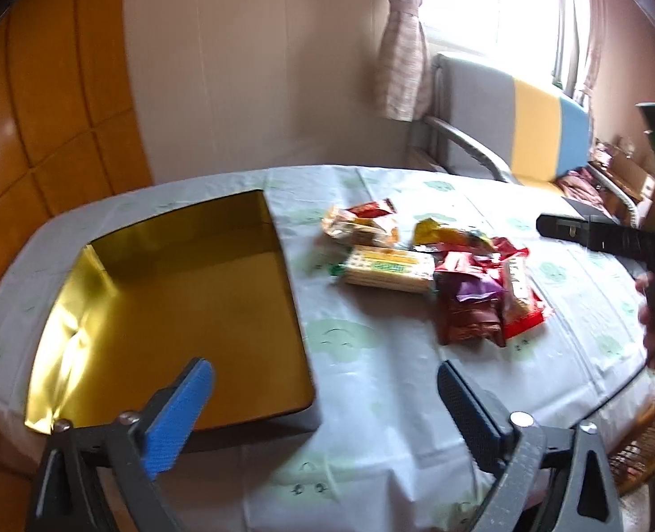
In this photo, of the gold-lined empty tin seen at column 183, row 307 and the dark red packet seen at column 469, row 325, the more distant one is the gold-lined empty tin.
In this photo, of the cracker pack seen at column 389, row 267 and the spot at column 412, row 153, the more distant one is the spot at column 412, row 153.
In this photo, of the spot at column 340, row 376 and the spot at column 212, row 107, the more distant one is the spot at column 212, row 107.
